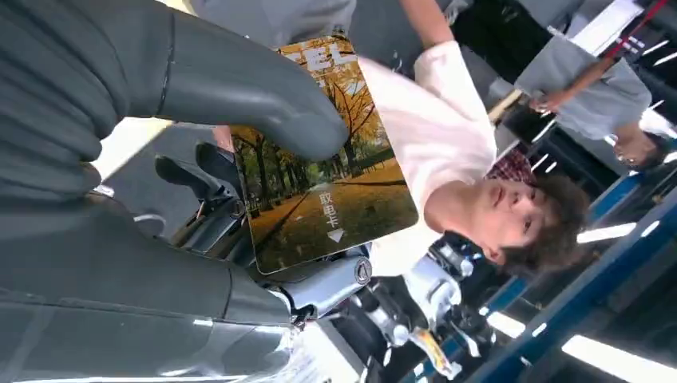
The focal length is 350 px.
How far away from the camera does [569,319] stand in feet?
10.290

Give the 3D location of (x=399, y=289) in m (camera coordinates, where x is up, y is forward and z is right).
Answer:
(-0.528, 1.915, 0.334)

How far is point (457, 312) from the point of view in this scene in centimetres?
197.8

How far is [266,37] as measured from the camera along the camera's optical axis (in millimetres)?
498

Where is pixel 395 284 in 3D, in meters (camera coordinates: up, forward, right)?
(-0.502, 1.917, 0.312)

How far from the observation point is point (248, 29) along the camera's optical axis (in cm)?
46.4

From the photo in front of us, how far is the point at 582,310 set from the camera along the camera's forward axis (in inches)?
122.75

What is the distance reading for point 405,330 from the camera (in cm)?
184.0

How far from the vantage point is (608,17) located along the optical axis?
15.269ft

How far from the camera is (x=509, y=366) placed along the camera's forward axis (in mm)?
3127

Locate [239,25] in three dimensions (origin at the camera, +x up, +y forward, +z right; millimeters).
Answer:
(222, 450, -131)

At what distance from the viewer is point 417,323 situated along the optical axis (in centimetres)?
190.4
